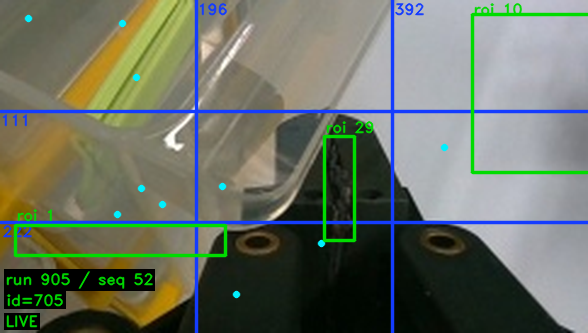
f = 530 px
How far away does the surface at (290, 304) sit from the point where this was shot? 6.4 cm
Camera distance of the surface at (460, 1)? 45.2 cm
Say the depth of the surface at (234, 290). 6.7 cm
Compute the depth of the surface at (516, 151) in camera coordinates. 39.3 cm
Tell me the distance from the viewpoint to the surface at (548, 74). 42.4 cm
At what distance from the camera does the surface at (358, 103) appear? 40.2 cm
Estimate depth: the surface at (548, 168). 38.9 cm
